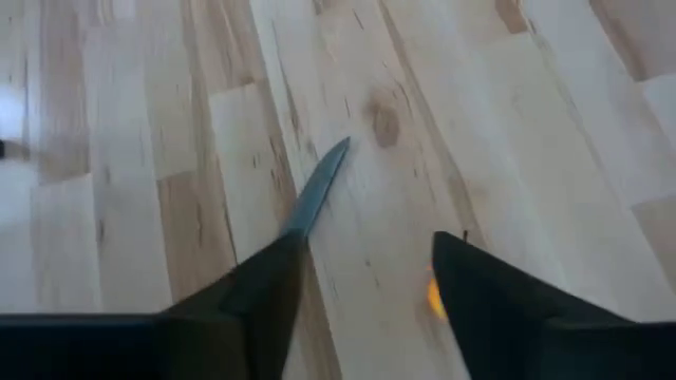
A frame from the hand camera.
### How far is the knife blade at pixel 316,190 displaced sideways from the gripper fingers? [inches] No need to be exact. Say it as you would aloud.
Left by one inch

